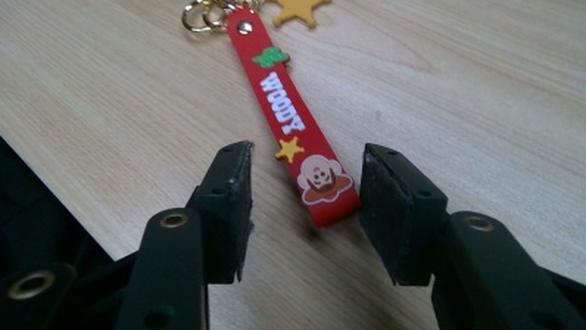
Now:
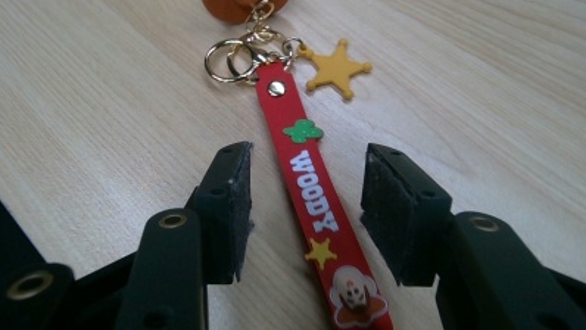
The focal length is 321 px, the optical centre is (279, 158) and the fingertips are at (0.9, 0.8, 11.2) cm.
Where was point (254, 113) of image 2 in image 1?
[229, 55]
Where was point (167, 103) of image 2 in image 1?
[153, 60]
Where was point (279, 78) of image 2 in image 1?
[247, 19]
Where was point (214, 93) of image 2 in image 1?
[193, 45]
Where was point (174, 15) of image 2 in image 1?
out of view
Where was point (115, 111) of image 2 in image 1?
[111, 74]
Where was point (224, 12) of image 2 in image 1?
out of view
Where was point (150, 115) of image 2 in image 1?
[140, 73]
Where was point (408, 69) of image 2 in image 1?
out of view
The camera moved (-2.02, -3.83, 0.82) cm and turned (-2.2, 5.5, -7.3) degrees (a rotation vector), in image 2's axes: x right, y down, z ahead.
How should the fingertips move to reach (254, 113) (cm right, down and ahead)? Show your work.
Same point in image 1: (229, 55)
Lens distortion: small
With the camera's turn undone = (229, 55) rotated by (2.2, -5.5, 7.3) degrees = (211, 32)
Disparity in y = 32 - 113 = -81 px
Pixels from centre = 32 - 158 = -126 px
Depth = (focal length * move down - pixels from centre * move ahead) / disparity = (321 * (-3.83) - (-126) * 0.82) / (-81) = (-1229.43 - (-103.32)) / (-81) = -1126.11 / (-81) = 13.9 cm
Right of the camera = (x - centre x) * depth / focal length = (254 - 279) * 13.9 / 321 = -1.1 cm
Down from the camera = (y - centre y) * depth / focal length = (113 - 158) * 13.9 / 321 = -1.9 cm
Offset = (right, down, depth) - fingertips = (-1.1, -1.9, 13.9) - (0.9, 0.8, 11.2) = (-2.0, -2.7, 2.7) cm
Between the fingers? no
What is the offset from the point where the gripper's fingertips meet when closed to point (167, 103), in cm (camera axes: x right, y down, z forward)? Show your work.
Same point in image 1: (153, 60)
Lens distortion: small
With the camera's turn undone = (153, 60) rotated by (2.2, -5.5, 7.3) degrees = (129, 24)
Disparity in y = 24 - 103 = -79 px
Pixels from centre = 24 - 158 = -134 px
Depth = (focal length * move down - pixels from centre * move ahead) / disparity = (321 * (-3.83) - (-134) * 0.82) / (-79) = (-1229.43 - (-109.88)) / (-79) = -1119.55 / (-79) = 14.2 cm
Right of the camera = (x - centre x) * depth / focal length = (167 - 279) * 14.2 / 321 = -5.0 cm
Down from the camera = (y - centre y) * depth / focal length = (103 - 158) * 14.2 / 321 = -2.4 cm
Offset = (right, down, depth) - fingertips = (-5.0, -2.4, 14.2) - (0.9, 0.8, 11.2) = (-5.9, -3.2, 3.0) cm
Between the fingers? no
